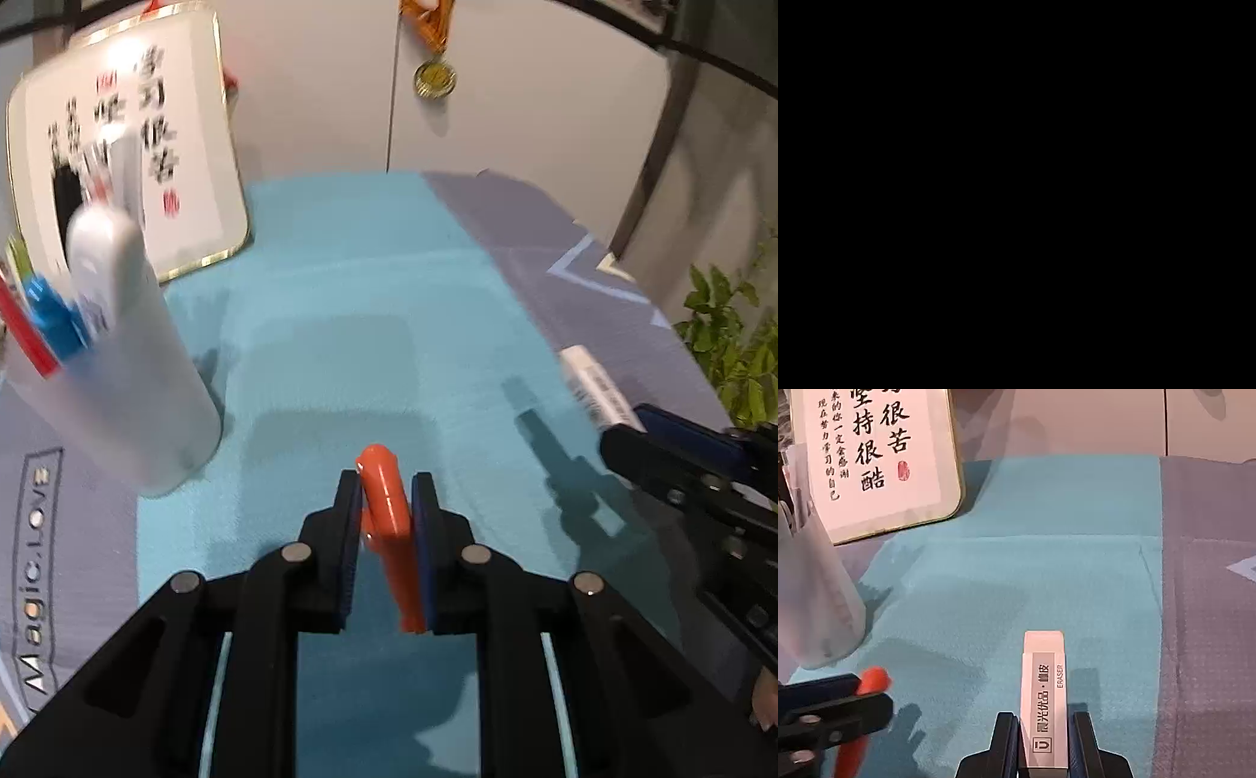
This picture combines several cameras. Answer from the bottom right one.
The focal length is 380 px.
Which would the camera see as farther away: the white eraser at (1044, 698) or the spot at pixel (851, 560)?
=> spot at pixel (851, 560)
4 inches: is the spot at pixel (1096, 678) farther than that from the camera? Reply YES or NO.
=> YES
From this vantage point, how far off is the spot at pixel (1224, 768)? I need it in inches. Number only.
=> 5.4
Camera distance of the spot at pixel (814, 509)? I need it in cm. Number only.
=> 21.9
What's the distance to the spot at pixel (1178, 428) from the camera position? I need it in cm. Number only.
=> 52.6
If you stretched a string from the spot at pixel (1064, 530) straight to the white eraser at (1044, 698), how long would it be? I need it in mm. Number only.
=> 207
